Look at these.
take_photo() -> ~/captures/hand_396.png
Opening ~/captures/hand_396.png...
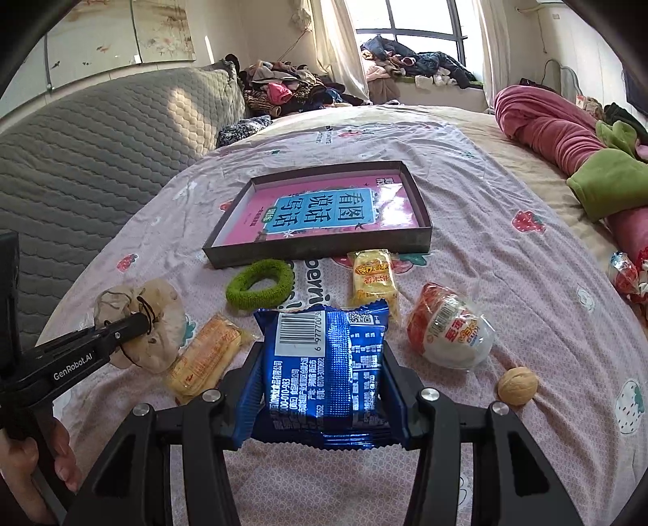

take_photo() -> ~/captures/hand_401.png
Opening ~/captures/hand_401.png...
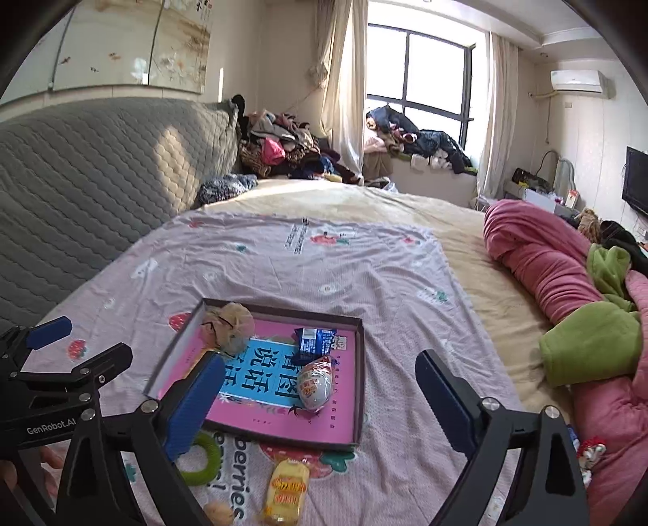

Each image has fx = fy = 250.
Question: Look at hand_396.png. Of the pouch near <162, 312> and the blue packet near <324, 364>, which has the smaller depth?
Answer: The blue packet

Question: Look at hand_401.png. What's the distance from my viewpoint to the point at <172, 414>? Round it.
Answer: 0.06 m

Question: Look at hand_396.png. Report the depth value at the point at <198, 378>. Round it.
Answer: 0.18 m

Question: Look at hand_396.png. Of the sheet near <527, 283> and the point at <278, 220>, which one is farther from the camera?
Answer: The point at <278, 220>

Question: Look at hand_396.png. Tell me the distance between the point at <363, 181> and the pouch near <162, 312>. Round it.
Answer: 0.38 m

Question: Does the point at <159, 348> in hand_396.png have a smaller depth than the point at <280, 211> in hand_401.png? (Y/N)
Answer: Y

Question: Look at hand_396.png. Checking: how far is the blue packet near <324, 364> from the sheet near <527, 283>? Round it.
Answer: 0.25 m

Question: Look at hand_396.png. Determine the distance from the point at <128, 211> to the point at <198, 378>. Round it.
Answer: 0.74 m

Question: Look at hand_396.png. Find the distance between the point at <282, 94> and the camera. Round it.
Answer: 1.32 m

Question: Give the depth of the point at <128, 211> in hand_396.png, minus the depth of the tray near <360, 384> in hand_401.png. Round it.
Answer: 0.27 m

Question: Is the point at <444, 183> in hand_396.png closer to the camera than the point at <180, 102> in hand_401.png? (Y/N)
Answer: Y

